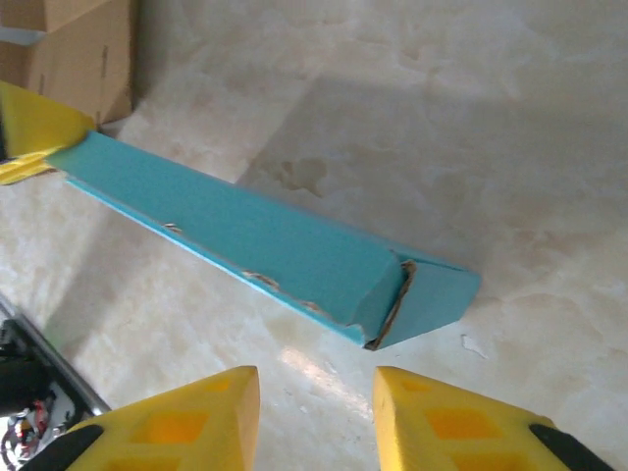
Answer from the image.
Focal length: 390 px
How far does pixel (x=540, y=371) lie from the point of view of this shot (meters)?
Somewhere near 0.20 m.
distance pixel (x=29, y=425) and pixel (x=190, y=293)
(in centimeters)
Somewhere around 29 cm.
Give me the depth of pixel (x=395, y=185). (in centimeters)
Estimated at 25 cm.
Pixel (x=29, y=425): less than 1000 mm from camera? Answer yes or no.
Yes
